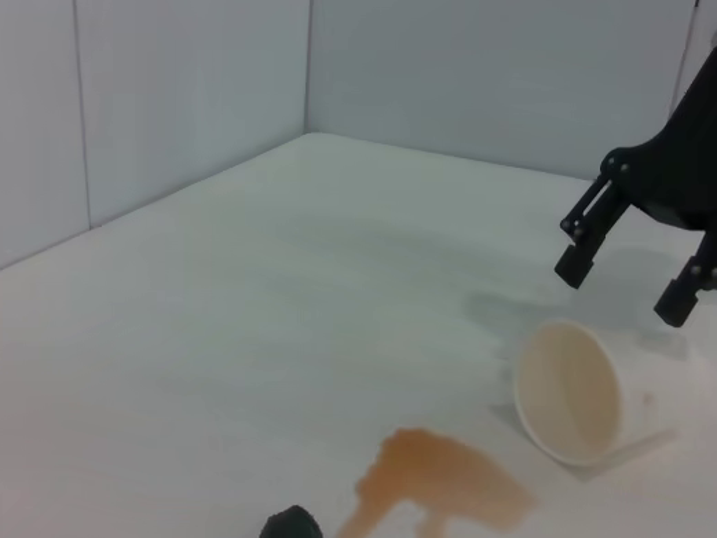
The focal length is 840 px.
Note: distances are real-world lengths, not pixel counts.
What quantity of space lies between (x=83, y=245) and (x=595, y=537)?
0.42 metres

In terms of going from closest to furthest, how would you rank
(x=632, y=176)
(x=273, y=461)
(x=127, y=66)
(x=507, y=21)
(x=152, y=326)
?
(x=273, y=461) < (x=632, y=176) < (x=152, y=326) < (x=127, y=66) < (x=507, y=21)

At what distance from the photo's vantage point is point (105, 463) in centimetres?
40.2

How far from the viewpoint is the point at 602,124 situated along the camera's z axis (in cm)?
88.0

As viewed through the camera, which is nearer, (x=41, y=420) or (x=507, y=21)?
(x=41, y=420)

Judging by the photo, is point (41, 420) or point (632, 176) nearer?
point (41, 420)

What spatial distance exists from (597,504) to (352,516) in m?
0.12

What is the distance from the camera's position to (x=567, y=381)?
18.15 inches

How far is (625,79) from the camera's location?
85.7cm

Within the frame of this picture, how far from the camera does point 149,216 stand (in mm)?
699

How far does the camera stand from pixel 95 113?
637 millimetres

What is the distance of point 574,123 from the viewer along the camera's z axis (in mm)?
888

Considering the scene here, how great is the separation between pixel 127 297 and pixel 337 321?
0.14 m

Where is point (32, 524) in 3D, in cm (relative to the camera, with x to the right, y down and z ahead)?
(-14.2, 11.2, 35.9)

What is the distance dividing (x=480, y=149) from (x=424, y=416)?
521 millimetres

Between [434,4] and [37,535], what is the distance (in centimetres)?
69.7

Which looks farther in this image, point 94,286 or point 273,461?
point 94,286

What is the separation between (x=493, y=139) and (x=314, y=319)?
44.0 centimetres

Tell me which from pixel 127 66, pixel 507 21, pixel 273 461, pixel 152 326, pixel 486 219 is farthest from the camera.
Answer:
pixel 507 21

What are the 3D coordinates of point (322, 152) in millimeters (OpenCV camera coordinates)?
(-39, -128, 918)

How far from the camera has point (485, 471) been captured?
425mm

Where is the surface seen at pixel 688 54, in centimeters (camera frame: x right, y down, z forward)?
(31.6, -20.6, 83.3)

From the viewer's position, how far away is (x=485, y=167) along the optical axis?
0.92 meters
